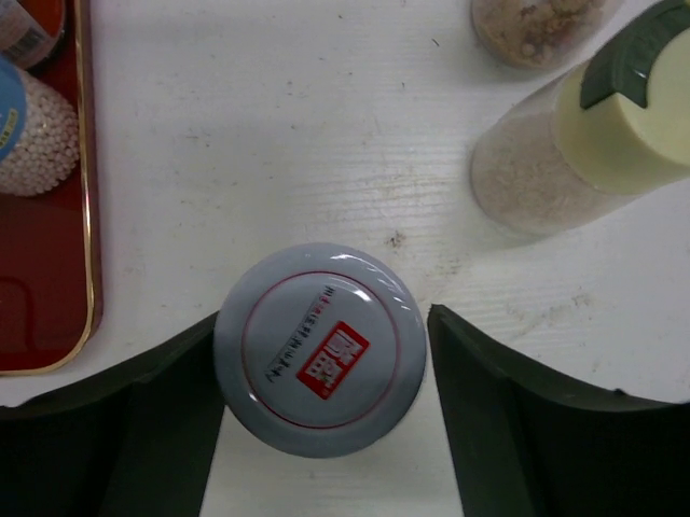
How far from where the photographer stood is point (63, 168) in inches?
8.00

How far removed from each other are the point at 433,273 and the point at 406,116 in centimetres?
8.2

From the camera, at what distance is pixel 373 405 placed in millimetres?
105

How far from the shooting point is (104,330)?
0.216 m

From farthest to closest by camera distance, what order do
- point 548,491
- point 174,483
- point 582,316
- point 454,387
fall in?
point 582,316
point 454,387
point 174,483
point 548,491

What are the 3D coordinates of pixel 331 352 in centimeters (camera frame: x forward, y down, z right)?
(10.5, 2.2, -0.4)

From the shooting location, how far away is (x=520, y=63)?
0.211m

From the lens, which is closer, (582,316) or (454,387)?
(454,387)

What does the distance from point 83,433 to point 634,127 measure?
0.138 metres

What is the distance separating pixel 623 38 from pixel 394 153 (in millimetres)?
117

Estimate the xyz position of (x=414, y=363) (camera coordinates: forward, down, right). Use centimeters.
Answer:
(10.7, 2.6, 1.7)

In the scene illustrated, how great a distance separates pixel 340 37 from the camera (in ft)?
0.723

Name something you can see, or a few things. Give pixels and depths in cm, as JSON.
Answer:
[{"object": "pale-yellow cap", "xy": [636, 119], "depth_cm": 10.9}]

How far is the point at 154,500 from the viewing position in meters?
0.087

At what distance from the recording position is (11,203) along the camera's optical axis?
215 millimetres

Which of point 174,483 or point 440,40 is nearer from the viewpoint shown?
point 174,483

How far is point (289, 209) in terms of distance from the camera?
0.712 feet

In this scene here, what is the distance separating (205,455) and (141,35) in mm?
214
